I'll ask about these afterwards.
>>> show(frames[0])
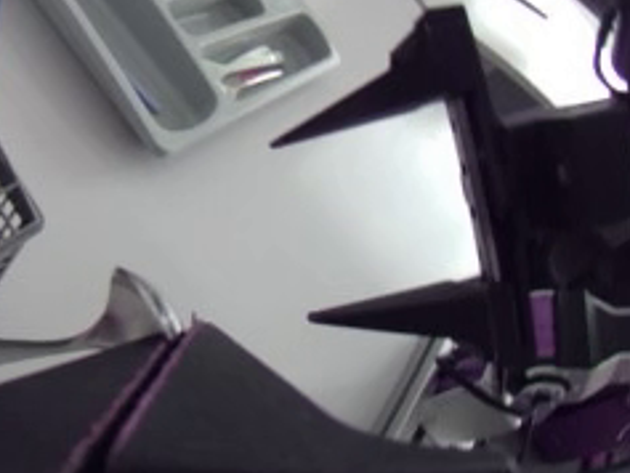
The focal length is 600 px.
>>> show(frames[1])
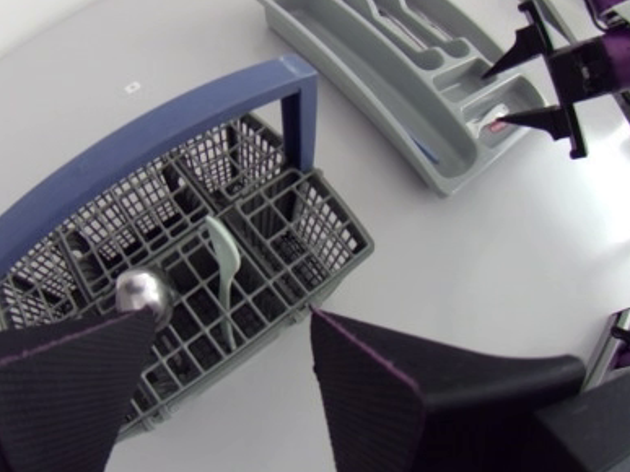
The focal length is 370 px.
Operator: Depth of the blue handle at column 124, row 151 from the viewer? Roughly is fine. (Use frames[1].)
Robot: 11 cm
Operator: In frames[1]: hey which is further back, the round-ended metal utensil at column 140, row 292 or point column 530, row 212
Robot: point column 530, row 212
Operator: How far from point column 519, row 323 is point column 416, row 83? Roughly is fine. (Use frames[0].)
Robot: 12 cm
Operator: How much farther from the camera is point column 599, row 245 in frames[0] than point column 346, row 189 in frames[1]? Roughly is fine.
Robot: 70 cm
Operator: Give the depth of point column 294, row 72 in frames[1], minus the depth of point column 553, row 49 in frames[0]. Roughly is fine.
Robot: -120 cm
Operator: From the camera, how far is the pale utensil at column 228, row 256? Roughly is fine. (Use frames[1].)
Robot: 18 cm
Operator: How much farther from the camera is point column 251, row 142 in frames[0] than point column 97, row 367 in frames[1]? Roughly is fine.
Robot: 46 cm
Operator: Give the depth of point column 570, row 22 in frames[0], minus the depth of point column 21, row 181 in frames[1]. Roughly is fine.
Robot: 129 cm
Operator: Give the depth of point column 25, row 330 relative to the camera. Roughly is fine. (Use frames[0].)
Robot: 34 cm
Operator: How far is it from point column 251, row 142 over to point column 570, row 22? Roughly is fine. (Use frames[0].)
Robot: 146 cm
